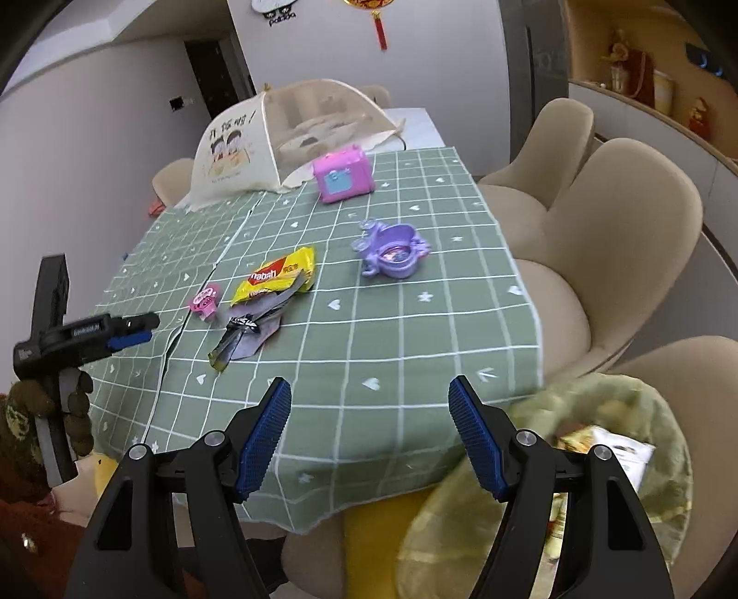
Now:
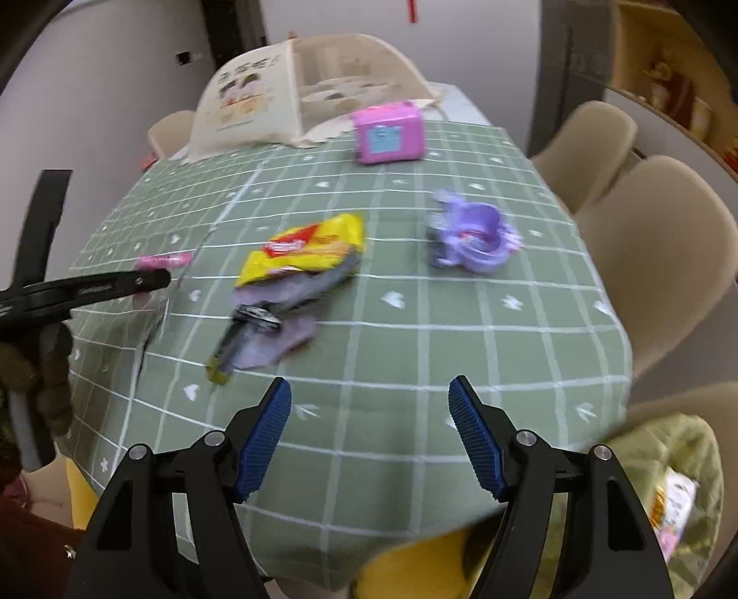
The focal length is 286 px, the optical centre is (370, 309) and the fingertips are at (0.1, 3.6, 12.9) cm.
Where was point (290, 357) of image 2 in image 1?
[265, 349]
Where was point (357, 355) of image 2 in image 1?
[305, 343]
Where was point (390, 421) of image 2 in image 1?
[325, 383]
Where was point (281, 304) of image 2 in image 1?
[258, 314]
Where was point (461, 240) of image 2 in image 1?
[383, 255]
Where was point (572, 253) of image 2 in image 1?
[492, 249]
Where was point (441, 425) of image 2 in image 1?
[359, 385]
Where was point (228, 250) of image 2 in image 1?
[227, 282]
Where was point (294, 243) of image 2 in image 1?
[268, 273]
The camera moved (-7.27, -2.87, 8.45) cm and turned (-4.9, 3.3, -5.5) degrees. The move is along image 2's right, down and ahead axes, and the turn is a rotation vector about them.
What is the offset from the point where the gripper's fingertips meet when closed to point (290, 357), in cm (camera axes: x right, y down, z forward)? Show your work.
Same point in image 1: (265, 349)
Lens distortion: too large to triangulate
Estimated depth ~ 20.1 cm
Right of the camera ~ -5.8 cm
Down from the camera ~ 3.5 cm
From the fingertips = (right, down, depth) - fingertips = (-5.8, 3.5, 20.1) - (0.1, 3.6, 12.9) = (-5.9, -0.1, 7.2) cm
Between the fingers? no
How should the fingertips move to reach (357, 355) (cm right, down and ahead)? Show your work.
Same point in image 1: (305, 343)
Lens distortion: small
Without the rotation = (305, 343) rotated by (4.9, -3.3, 5.5) degrees = (286, 312)
Shift in x = 286 - 357 = -71 px
Pixels from centre = 286 - 370 = -84 px
Depth = (focal length * move right - pixels from centre * move ahead) / shift = (286 * (-7.27) - (-84) * 8.45) / (-71) = (-2079.22 - (-709.8)) / (-71) = -1369.42 / (-71) = 19.3 cm
Right of the camera = (x - centre x) * depth / focal length = (357 - 370) * 19.3 / 286 = -0.9 cm
Down from the camera = (y - centre y) * depth / focal length = (355 - 309) * 19.3 / 286 = 3.1 cm
From the fingertips = (right, down, depth) - fingertips = (-0.9, 3.1, 19.3) - (0.1, 3.6, 12.9) = (-1.0, -0.5, 6.4) cm
Between the fingers? no
